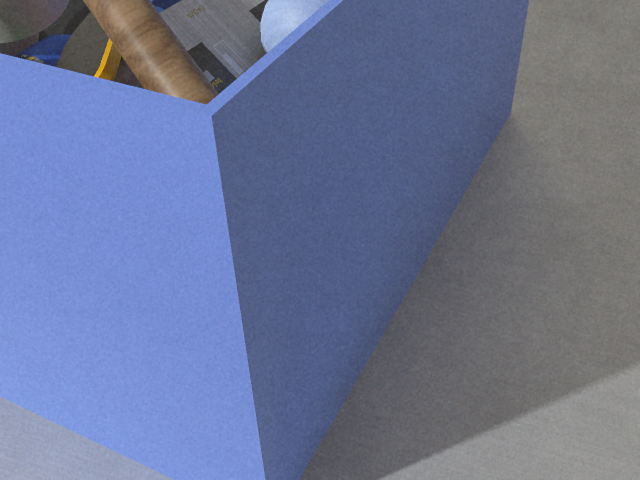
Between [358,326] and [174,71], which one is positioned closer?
[174,71]

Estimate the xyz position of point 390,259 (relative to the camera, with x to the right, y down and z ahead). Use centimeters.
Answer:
(3.8, 1.1, 39.5)

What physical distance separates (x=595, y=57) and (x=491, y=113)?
0.20m

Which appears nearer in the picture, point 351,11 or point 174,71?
point 351,11

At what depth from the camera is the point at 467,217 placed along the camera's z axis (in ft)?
1.65

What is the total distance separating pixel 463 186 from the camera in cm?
51.4

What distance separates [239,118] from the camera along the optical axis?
208mm

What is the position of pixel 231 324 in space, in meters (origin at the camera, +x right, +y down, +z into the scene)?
(-0.030, 0.029, 0.251)

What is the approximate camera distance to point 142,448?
0.35 meters

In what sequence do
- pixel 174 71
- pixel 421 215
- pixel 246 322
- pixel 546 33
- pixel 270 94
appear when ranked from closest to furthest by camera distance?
pixel 270 94 → pixel 246 322 → pixel 174 71 → pixel 421 215 → pixel 546 33

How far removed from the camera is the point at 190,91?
0.985 ft

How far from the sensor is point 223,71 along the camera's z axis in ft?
1.21

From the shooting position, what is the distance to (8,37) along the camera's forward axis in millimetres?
515

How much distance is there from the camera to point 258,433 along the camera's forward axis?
290 millimetres

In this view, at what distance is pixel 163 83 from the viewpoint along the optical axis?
11.97 inches

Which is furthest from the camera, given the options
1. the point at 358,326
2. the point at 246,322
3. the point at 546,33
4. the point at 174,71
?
the point at 546,33

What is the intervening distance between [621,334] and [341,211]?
211 millimetres

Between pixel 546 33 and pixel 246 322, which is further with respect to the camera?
pixel 546 33

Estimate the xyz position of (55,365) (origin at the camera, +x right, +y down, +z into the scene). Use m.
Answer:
(-0.123, 0.059, 0.341)

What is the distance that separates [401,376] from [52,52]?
1.160ft

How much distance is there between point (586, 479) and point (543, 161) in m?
0.27

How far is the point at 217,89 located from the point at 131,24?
59 millimetres

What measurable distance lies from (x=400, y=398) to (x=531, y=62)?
401 mm
